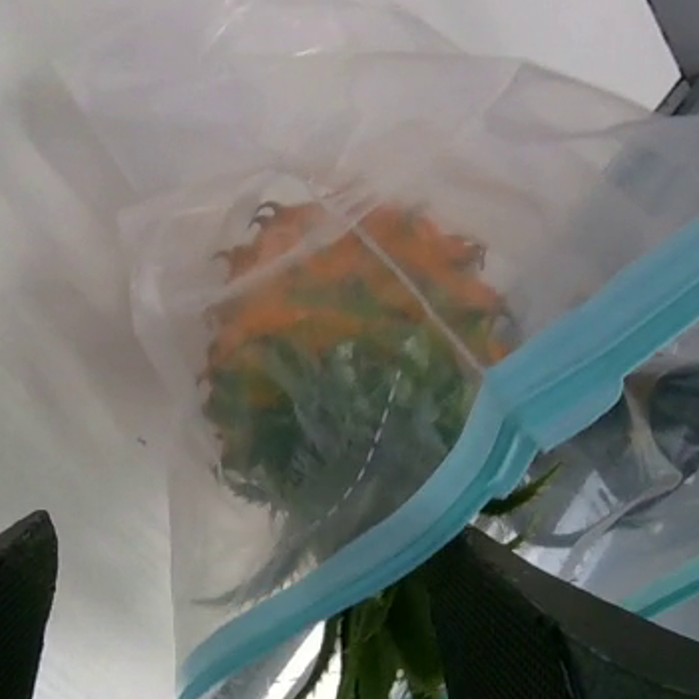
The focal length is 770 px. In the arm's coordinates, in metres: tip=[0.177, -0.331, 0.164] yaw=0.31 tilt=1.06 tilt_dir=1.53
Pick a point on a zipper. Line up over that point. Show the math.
Zipper: at (560, 371)
Spot straight below the gripper: (22, 508)
Offset right in the picture: about 0.012 m
Offset up in the picture: about 0.021 m
Picture right, in the arm's axes = (cos(yaw), sin(yaw)) = (cos(0.31), sin(0.31)) = (0.952, 0.305)
Picture up, in the arm's axes = (-sin(yaw), cos(yaw)) = (-0.305, 0.952)
Move = offset right * picture right + offset up * picture up = 0.012 * (0.952, 0.305) + 0.021 * (-0.305, 0.952) = (0.005, 0.024) m
New position = tip + move = (0.177, -0.331) + (0.005, 0.024) = (0.182, -0.307) m
Length of the move = sqrt(0.005^2 + 0.024^2) = 0.025 m
Already lined up (within 0.02 m)? 0.025 >= 0.02, so no
